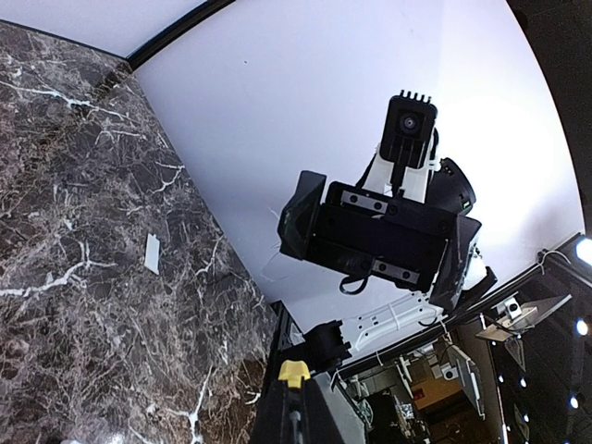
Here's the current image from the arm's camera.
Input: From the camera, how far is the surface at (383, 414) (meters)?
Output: Roughly 3.022 m.
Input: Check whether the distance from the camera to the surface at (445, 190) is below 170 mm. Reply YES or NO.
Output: NO
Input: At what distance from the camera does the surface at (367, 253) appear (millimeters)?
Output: Somewhere near 233 mm.
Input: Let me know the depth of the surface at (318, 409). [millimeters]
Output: Close to 72 mm.
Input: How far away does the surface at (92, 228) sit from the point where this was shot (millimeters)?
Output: I'd say 327 mm.
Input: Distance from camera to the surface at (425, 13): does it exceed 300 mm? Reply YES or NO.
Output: YES
